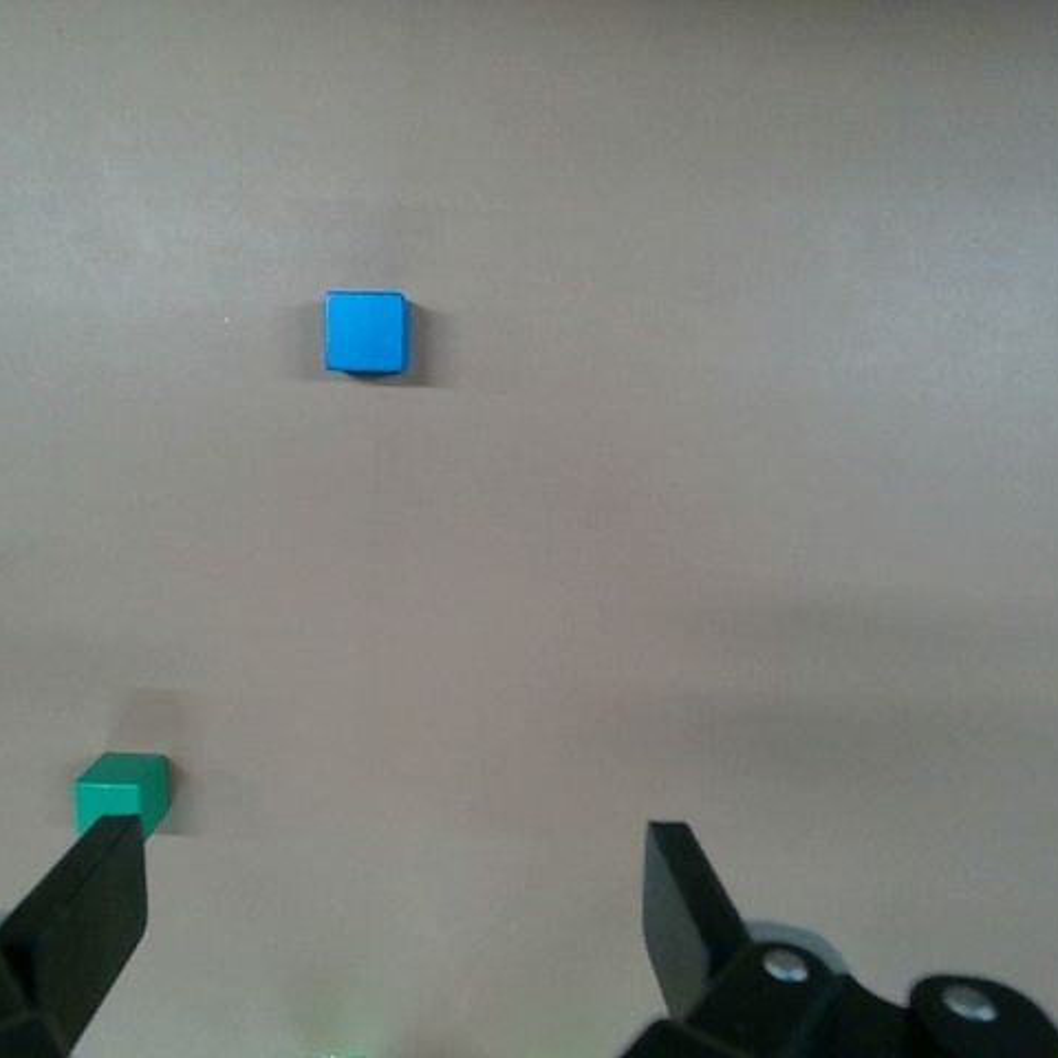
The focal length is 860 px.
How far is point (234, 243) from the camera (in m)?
0.58
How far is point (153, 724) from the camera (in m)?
0.65
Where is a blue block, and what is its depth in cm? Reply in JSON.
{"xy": [369, 320], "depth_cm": 53.3}
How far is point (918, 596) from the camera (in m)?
0.60
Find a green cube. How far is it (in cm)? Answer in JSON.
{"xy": [128, 783], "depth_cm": 61.0}
